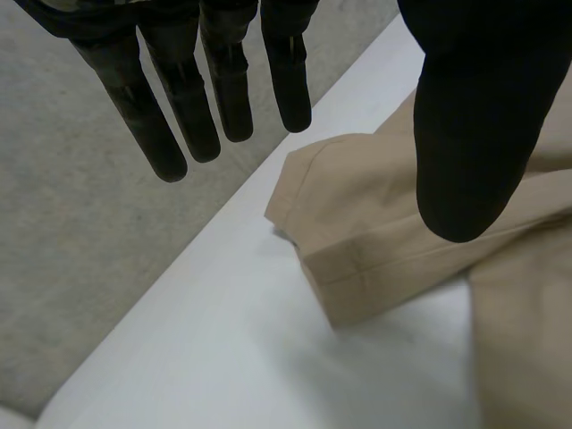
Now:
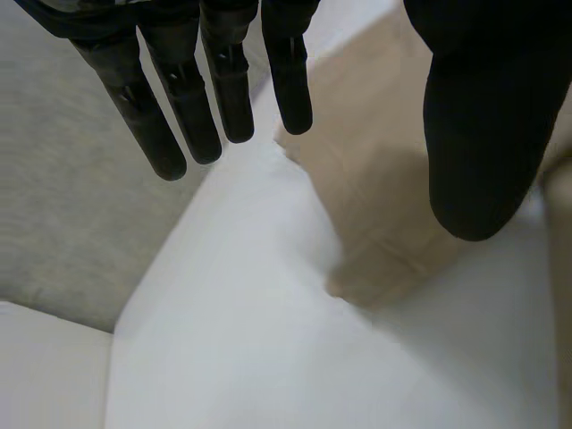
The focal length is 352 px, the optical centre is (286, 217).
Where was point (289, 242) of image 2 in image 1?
[258, 332]
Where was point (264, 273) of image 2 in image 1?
[230, 359]
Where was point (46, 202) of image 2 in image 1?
[6, 266]
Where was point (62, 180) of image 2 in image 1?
[29, 245]
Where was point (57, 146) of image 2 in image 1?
[34, 212]
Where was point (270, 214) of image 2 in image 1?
[240, 303]
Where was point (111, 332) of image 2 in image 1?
[35, 418]
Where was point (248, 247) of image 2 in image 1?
[215, 333]
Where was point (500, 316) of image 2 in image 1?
[437, 407]
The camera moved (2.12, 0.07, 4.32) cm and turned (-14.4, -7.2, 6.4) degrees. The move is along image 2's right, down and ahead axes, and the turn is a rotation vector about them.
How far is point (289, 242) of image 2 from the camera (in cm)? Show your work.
In image 1: (258, 332)
Lens distortion: small
Corrected for the turn = (258, 332) rotated by (14.4, 7.2, -6.4) degrees = (310, 240)
Disparity in x = 310 − 289 = 21 px
Pixels from centre = 310 − 286 = 24 px
Depth = (focal length × move right − pixels from centre × move ahead) / disparity = (352 × 2.12 − 24 × 4.32) / 21 = (746.24 − 103.68) / 21 = 642.56 / 21 = 30.6 cm
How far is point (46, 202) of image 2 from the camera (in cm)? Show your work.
In image 1: (6, 266)
Lens distortion: small
Corrected for the turn = (6, 266) rotated by (14.4, 7.2, -6.4) degrees = (76, 203)
Disparity in x = 76 − 46 = 30 px
Pixels from centre = 76 − 286 = -210 px
Depth = (focal length × move right − pixels from centre × move ahead) / disparity = (352 × 2.12 − (-210) × 4.32) / 30 = (746.24 − (-907.2)) / 30 = 1653.44 / 30 = 55.1 cm
